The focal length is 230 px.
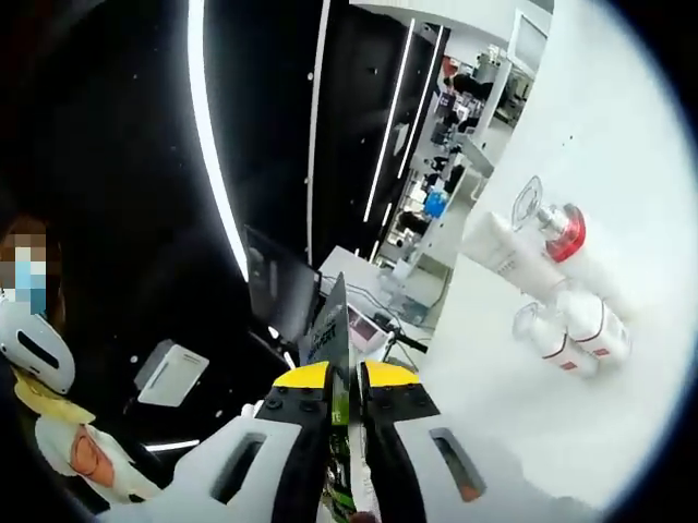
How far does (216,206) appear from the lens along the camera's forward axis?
2.00m

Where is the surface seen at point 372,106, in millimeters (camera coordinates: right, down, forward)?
(494, -2899, 3559)

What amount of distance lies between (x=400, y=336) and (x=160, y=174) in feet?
6.98

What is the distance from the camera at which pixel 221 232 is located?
233.0 cm

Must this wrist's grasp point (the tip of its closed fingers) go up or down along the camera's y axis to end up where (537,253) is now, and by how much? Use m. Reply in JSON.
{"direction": "up", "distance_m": 0.062}

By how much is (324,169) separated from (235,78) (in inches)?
87.42

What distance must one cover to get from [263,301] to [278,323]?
14.0 cm

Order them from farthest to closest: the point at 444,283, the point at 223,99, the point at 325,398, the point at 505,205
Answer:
the point at 444,283
the point at 223,99
the point at 505,205
the point at 325,398

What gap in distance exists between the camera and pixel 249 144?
83.12 inches

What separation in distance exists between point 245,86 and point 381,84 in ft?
9.40

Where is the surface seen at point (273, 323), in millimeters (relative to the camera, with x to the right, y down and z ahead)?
(-392, 328, 1179)

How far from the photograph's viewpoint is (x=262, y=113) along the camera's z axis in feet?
6.55

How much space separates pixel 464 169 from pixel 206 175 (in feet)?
8.55

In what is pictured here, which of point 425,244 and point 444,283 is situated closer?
point 425,244

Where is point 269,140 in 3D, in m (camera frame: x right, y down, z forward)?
(-0.880, -1.424, 2.314)

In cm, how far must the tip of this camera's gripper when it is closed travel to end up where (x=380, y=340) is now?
76.8

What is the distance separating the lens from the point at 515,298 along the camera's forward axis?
337 mm

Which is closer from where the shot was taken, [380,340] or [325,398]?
[325,398]

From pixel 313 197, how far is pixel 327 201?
0.47m

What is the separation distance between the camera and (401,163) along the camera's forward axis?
5.47m

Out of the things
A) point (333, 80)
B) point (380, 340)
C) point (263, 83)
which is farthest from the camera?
point (333, 80)

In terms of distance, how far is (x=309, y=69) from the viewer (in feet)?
6.66

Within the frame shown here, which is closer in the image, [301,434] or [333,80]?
[301,434]

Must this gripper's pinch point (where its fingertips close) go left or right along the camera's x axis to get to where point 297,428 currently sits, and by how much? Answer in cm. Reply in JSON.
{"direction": "left", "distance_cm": 2.7}

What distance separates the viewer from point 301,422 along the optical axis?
63 millimetres

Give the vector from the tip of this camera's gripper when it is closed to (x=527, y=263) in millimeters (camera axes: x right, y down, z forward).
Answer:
(131, -55, 13)

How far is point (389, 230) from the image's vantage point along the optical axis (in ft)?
19.34
